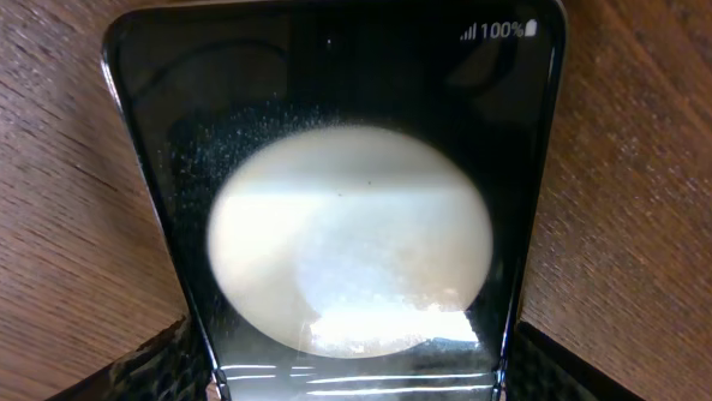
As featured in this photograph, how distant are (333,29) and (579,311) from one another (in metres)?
0.093

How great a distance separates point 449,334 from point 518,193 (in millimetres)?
35

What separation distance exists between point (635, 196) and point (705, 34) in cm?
3.4

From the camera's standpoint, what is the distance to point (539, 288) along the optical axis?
3.81 inches

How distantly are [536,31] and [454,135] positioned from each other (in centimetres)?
2.1

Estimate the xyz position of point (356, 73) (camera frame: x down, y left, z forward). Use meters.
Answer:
(-0.021, 0.000, 0.065)

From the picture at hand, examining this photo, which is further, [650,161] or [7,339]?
[7,339]

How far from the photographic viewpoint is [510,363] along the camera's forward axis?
0.092m

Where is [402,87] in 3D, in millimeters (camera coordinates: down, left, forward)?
(-19, -8, 66)

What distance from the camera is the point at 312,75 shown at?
0.065 meters

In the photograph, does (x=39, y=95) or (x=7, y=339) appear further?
(x=7, y=339)

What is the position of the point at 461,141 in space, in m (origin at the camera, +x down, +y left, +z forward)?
(-0.011, -0.019, 0.070)

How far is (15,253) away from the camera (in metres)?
0.091

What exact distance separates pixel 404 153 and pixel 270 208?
27 mm

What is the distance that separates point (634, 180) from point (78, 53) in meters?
0.115

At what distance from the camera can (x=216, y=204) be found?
0.248ft

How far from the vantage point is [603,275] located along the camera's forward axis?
0.313ft

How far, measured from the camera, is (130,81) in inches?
2.66

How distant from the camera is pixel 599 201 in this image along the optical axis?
0.086 metres

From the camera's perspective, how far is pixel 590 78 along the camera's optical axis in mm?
74

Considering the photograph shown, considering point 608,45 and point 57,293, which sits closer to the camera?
point 608,45
